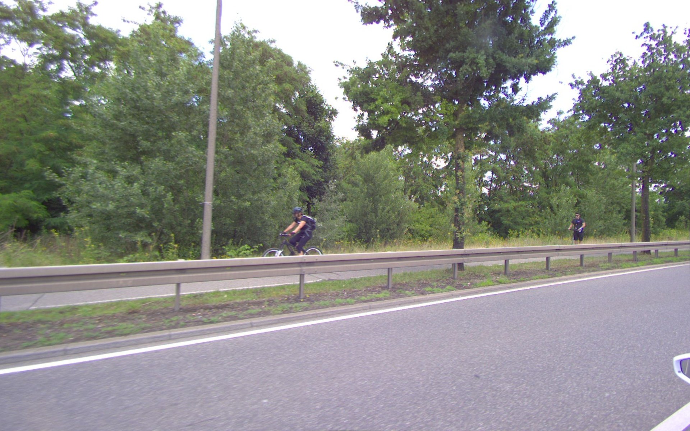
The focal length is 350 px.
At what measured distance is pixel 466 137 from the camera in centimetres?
996

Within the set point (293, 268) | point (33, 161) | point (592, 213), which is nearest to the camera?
point (293, 268)

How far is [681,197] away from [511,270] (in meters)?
50.2

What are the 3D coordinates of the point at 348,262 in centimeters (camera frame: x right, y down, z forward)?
(1, 77, 642)

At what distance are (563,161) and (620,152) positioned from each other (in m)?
23.3

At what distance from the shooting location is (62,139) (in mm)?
15182

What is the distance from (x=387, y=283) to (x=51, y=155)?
16.3 m

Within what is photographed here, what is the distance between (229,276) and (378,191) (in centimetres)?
1285

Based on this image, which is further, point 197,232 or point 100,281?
point 197,232

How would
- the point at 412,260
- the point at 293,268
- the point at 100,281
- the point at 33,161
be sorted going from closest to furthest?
the point at 100,281, the point at 293,268, the point at 412,260, the point at 33,161

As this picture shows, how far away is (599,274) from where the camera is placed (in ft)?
32.3

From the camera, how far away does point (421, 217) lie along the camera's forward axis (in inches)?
880

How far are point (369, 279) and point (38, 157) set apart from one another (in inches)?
612

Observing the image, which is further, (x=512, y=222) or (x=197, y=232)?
(x=512, y=222)

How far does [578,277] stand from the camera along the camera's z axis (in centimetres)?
926

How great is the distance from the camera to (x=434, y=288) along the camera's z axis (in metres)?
7.06

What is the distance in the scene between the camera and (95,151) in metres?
12.0

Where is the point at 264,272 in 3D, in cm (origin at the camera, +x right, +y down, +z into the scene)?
(-130, 81, 553)

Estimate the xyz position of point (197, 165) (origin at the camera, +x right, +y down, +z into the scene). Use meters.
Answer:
(-4.32, -1.47, 10.17)

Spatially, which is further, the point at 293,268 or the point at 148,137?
the point at 148,137

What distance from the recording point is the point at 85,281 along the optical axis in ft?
14.2

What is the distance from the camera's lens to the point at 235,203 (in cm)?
1184

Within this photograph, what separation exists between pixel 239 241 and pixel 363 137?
5888mm
